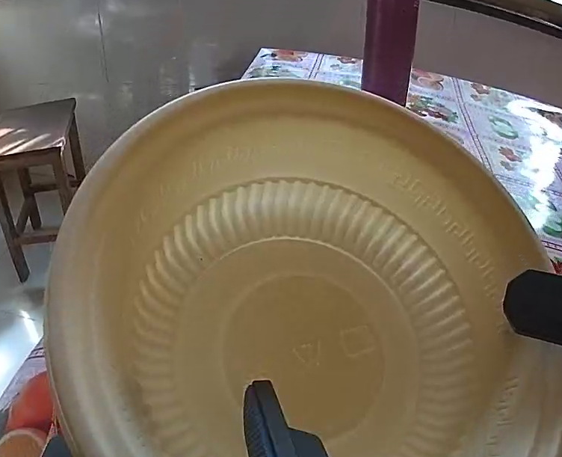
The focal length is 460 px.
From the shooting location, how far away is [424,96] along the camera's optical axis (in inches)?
27.37

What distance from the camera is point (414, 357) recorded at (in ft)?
0.434

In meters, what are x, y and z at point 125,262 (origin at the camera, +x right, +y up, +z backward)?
(-0.036, -0.008, -0.102)

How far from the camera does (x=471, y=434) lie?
0.372ft

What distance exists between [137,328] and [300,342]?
4.9cm

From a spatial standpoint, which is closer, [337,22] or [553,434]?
[553,434]

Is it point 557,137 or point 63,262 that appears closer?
point 63,262

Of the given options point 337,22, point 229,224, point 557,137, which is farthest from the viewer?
point 337,22

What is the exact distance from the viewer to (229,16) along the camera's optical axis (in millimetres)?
1373

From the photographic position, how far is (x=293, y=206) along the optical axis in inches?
5.56

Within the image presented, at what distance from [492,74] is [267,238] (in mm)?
1461

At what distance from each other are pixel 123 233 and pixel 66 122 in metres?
1.290

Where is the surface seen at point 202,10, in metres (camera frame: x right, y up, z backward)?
(-0.222, 0.714, -1.371)

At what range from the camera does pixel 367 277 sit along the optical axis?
0.463ft

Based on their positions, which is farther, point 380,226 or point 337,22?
point 337,22

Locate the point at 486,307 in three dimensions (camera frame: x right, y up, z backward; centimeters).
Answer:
(6.4, -2.2, -13.1)

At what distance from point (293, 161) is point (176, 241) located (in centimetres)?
4.5

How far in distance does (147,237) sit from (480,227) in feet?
0.327

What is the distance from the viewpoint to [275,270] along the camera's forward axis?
13.5 centimetres

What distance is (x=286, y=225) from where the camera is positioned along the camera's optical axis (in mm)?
140

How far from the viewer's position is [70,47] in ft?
4.883

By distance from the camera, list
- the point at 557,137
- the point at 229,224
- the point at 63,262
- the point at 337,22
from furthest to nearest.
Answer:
the point at 337,22, the point at 557,137, the point at 229,224, the point at 63,262

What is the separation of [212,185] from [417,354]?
0.079 m
